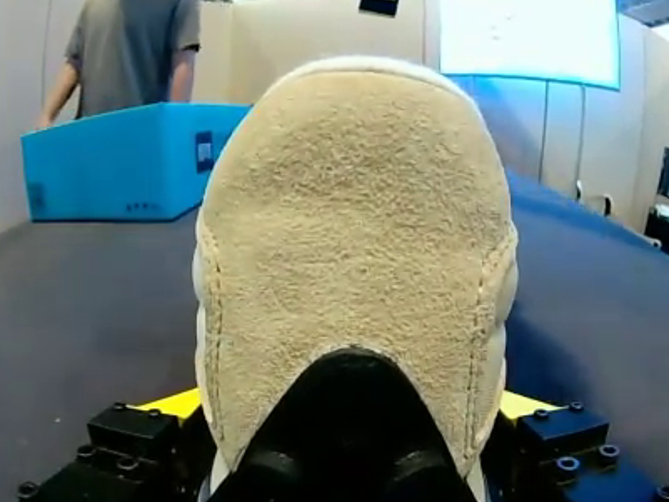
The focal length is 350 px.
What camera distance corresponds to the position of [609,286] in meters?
0.239

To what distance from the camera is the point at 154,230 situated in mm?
360

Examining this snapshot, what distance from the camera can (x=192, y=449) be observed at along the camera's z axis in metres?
0.074

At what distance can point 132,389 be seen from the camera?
0.140 metres

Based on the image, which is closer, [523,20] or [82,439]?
[82,439]

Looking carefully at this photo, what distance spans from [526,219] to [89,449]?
49.1 centimetres

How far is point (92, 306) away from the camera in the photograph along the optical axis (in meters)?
0.207

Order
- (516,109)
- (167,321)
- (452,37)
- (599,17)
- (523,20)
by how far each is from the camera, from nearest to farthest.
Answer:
(167,321)
(599,17)
(523,20)
(452,37)
(516,109)

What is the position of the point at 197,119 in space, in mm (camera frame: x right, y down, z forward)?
(-184, -176, 425)

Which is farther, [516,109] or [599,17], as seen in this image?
[516,109]

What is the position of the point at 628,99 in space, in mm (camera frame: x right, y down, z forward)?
(1881, -1000, 1531)

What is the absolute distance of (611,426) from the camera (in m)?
0.110

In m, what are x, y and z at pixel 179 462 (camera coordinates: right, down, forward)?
(-0.037, 0.050, 0.067)

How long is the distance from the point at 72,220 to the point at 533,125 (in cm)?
228.8

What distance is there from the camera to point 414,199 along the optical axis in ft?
0.173

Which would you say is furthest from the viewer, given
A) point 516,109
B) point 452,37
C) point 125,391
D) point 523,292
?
point 516,109

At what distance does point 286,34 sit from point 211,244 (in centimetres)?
269.2

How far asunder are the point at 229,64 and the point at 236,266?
2.893 metres

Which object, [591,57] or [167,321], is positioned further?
[591,57]

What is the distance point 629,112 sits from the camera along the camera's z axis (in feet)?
5.113

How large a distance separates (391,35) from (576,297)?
7.559ft

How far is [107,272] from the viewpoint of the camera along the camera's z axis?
0.845 feet

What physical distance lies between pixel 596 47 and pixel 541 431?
6.158ft
